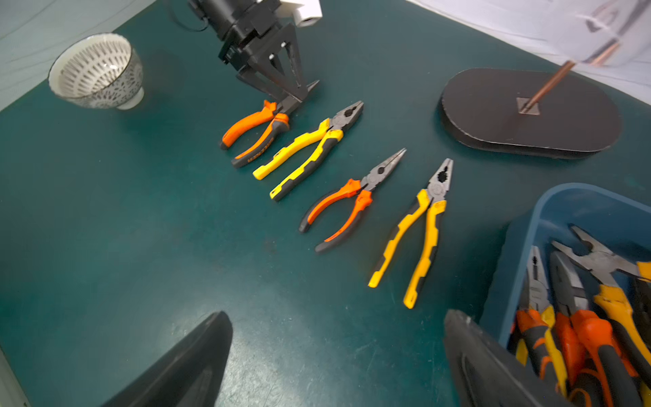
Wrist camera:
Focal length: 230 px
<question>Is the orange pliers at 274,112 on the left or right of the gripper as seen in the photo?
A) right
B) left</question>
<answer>B</answer>
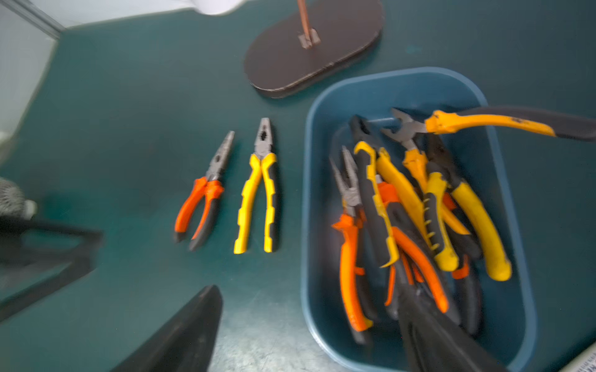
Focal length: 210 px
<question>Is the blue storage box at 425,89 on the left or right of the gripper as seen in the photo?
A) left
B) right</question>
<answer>B</answer>
